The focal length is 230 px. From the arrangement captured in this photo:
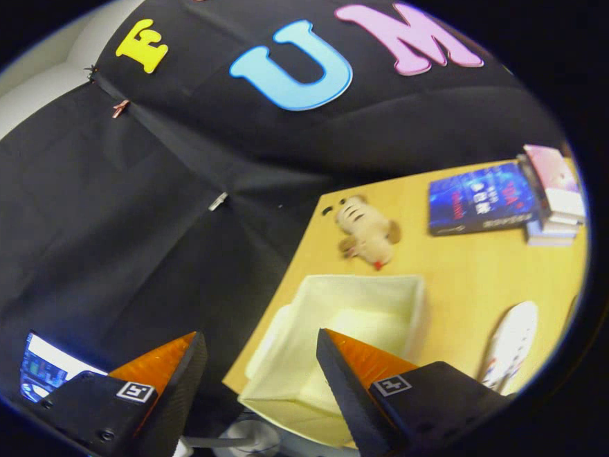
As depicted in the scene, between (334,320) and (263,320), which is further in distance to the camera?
(263,320)

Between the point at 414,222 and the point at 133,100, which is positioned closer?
the point at 414,222

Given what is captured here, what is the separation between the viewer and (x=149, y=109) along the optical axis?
77.2 centimetres

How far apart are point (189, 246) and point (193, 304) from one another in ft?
0.918

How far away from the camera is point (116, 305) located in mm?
572

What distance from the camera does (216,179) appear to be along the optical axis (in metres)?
0.990

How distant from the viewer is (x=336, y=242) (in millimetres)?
687

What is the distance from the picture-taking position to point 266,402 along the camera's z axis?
0.269 metres

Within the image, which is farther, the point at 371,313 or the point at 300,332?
the point at 371,313

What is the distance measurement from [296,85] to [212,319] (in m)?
1.059

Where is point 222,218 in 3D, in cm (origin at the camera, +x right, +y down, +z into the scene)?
(-37.6, -5.7, 100.0)

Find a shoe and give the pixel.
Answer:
(511, 345)

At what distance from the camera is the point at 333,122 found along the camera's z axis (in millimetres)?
678

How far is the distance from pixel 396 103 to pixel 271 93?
1.325 feet

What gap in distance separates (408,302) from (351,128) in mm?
614

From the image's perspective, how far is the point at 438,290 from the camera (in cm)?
37.9

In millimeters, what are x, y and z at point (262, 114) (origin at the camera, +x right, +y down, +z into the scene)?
(-130, -479, 724)

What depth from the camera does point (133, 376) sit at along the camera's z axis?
5.9cm

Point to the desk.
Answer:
(477, 262)
